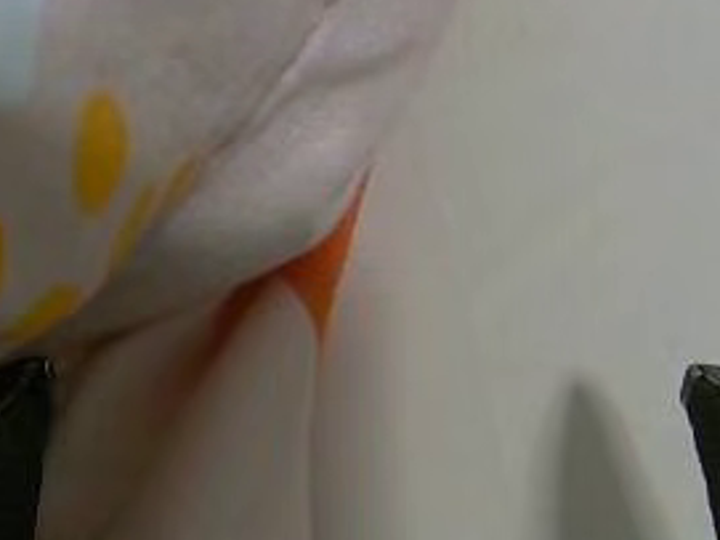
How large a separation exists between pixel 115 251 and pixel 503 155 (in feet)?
0.327

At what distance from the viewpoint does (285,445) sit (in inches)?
4.76

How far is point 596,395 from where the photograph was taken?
164 millimetres

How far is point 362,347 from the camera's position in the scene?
16.9 cm

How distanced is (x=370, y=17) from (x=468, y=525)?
79 mm

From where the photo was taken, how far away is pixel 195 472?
111 millimetres

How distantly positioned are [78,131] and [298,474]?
0.059m

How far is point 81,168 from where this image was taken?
0.260 feet

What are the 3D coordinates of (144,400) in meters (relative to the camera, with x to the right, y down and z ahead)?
(-0.024, 0.015, 0.119)

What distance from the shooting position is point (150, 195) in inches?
3.59

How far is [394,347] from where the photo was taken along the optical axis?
0.555ft

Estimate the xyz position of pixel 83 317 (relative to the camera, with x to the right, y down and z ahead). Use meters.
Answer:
(-0.029, 0.005, 0.112)

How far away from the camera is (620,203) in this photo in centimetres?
17.4

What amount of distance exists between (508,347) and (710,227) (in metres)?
0.037

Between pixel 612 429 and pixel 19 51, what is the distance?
115 millimetres

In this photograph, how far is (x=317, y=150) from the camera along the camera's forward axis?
0.376ft

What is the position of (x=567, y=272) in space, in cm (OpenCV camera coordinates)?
(3.2, 0.0, 17.1)
